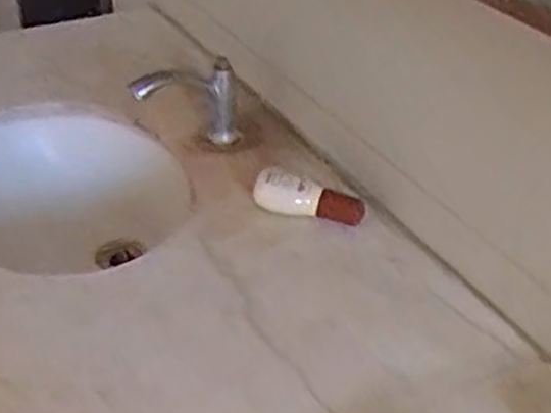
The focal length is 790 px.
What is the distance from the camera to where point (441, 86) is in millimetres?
1075

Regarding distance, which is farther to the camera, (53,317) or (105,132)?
(105,132)

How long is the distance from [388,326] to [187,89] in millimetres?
452

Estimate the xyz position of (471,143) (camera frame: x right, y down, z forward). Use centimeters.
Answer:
(26.6, -8.6, 109.3)

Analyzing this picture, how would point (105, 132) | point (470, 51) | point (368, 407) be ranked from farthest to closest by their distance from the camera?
point (105, 132) > point (470, 51) > point (368, 407)

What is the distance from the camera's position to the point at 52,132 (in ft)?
3.65

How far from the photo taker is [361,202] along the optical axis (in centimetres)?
89.2

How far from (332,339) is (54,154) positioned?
1.874 ft

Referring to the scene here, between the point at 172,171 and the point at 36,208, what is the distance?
20.5 centimetres

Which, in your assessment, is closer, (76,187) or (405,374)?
(405,374)

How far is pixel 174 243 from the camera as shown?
850 millimetres

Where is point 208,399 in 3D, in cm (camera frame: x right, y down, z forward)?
(-5.7, 16.4, 67.2)

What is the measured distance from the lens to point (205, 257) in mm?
817

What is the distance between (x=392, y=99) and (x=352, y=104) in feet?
0.18

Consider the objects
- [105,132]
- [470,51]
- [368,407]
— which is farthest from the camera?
[105,132]

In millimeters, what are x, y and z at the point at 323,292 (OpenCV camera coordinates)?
(47, 84, 775)

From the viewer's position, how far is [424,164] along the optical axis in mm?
1142

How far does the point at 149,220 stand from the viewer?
3.769 ft

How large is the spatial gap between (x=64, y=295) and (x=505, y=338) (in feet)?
1.37

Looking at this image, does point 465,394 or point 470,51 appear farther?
point 470,51

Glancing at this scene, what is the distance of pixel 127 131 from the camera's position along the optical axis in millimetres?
1101

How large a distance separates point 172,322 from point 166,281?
0.06 metres

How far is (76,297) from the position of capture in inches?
29.84
